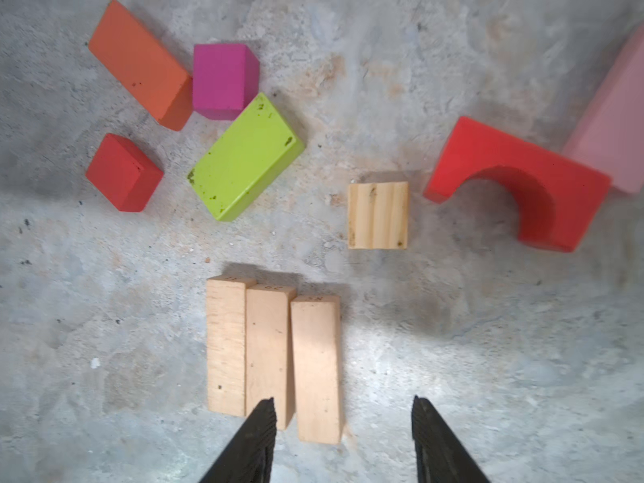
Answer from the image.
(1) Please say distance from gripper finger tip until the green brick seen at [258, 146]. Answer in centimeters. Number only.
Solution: 12.2
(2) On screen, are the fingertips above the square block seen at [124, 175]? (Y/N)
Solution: N.
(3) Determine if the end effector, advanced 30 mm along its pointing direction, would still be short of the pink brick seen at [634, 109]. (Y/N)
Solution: Y.
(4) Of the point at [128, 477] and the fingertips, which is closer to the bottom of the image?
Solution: The point at [128, 477].
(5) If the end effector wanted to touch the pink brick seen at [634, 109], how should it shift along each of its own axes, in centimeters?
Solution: right by 11.8, then up by 8.9, then forward by 6.0
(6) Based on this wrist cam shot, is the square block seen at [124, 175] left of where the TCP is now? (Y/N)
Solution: Y.
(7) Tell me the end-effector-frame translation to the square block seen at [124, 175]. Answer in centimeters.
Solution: left by 12.3, then up by 5.9, then forward by 9.8
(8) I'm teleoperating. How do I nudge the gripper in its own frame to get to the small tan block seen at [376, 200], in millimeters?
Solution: right by 18, then up by 53, then forward by 68
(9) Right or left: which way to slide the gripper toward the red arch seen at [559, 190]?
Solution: right
